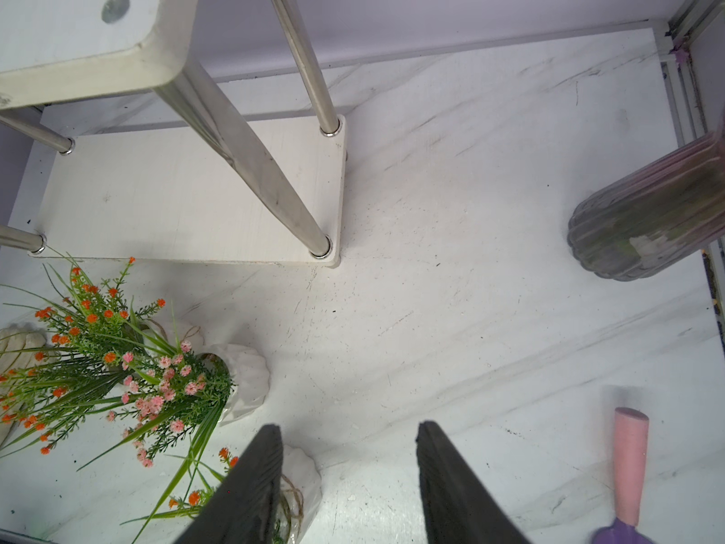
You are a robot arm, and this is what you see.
**Question:** Along the direction of approach, how far does the dark vase lie ahead of the tips? Use a full sentence.
**Answer:** The approach depth from the fingertips to the dark vase is about 17.3 cm.

**Question:** Tell me which way, left or right, the TCP should go for the dark vase. Use a full sentence.
**Answer:** The dark vase is positioned to the gripper's right.

